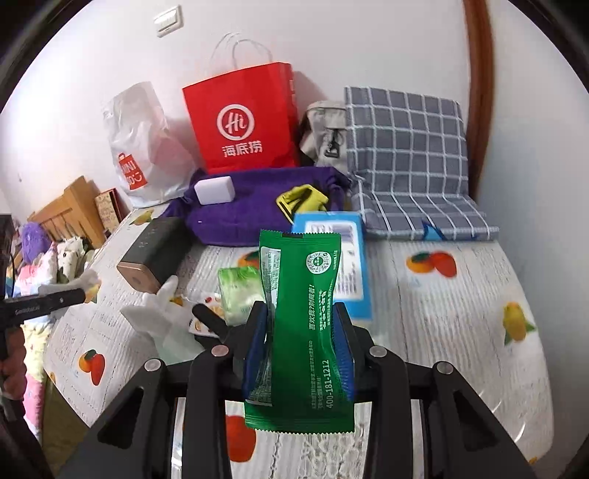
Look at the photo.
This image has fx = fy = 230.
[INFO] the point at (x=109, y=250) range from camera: 41.0 centimeters.
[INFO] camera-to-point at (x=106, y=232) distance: 63.1 centimeters.
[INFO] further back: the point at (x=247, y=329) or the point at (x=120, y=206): The point at (x=120, y=206).
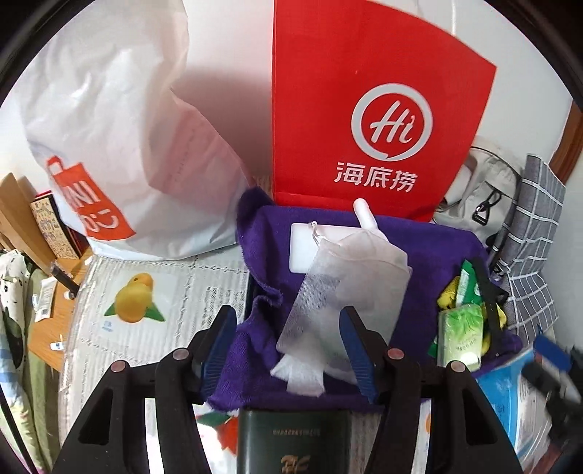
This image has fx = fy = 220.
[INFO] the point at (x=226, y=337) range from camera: 9.4 centimeters.
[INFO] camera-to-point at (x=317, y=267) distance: 18.1 centimeters.
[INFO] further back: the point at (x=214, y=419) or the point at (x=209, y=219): The point at (x=209, y=219).
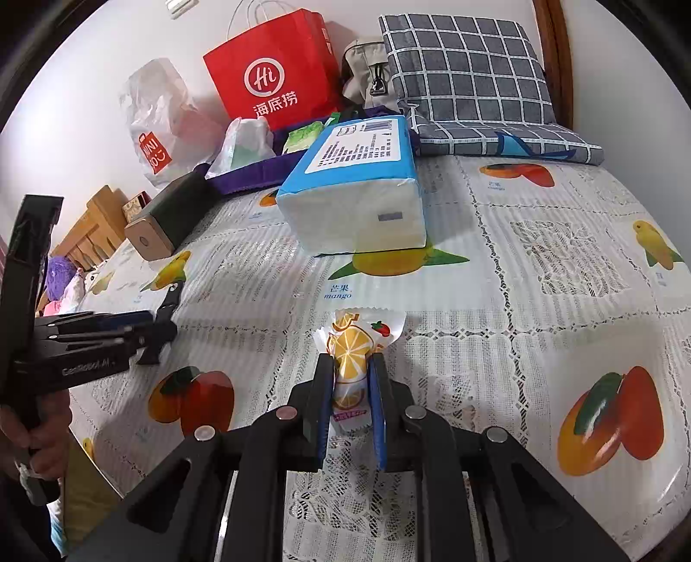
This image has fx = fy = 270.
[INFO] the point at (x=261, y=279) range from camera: 19.2 centimeters.
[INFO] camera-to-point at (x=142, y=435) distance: 12.3 centimeters.
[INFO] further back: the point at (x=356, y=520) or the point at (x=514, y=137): The point at (x=514, y=137).
